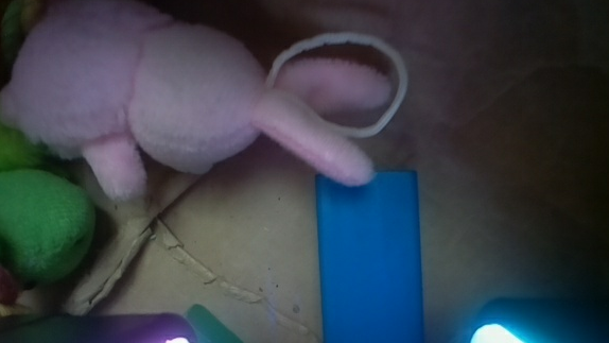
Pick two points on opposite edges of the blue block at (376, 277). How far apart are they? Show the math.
Actual size ≈ 2.9 cm
Edge pixels: (320, 280), (421, 275)
Size in pixels = √((421 - 320)² + (280 - 275)²) = 101 px
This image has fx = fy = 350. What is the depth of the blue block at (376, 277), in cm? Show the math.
Distance = focal length · actual size / size in pixels = 350 · 2.9 / 101 = 10.0 cm
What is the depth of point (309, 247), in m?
0.114
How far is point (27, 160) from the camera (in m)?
0.088
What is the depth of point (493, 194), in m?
0.111
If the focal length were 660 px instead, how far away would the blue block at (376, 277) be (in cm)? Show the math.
Distance = focal length · actual size / size in pixels = 660 · 2.9 / 101 = 19.0 cm
